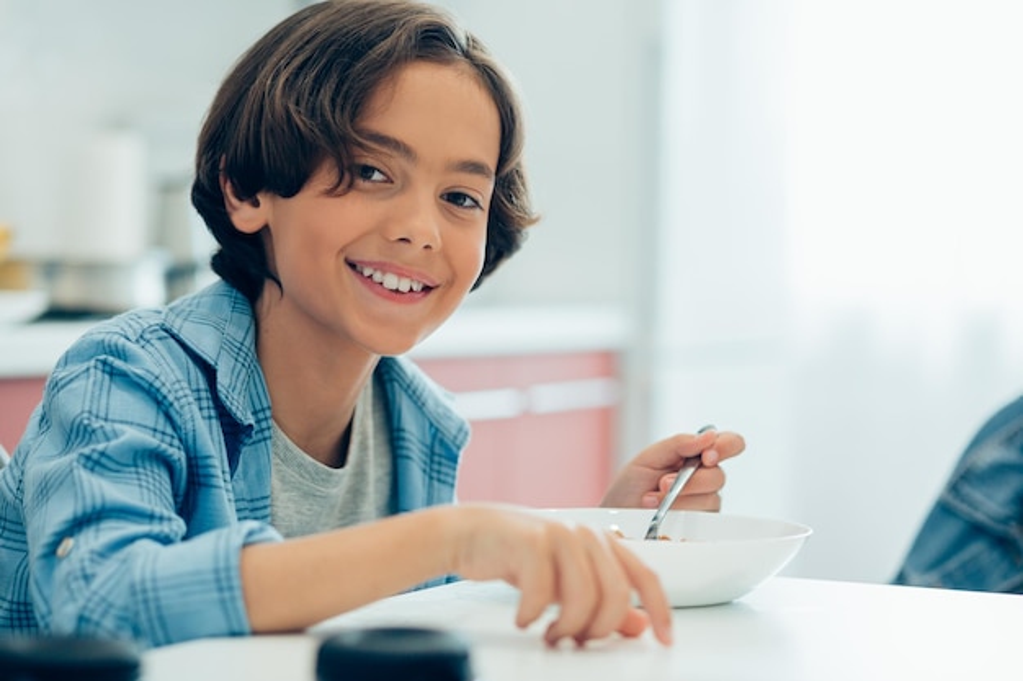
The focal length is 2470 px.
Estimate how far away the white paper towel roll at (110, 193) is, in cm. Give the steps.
Endpoints: (105, 129), (105, 259)
Physical span ≈ 15.3 cm
Span in pixels = 259 - 129 = 130 px
Depth = focal length * physical span / span in pixels = 2470 * 15.3 / 130 = 290.7 cm
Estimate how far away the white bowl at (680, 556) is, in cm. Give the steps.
Endpoints: (540, 515), (801, 525)
Physical span ≈ 14.9 cm
Span in pixels = sqrt((801 - 540)^2 + (525 - 515)^2) = 261 px
Depth = focal length * physical span / span in pixels = 2470 * 14.9 / 261 = 141.0 cm
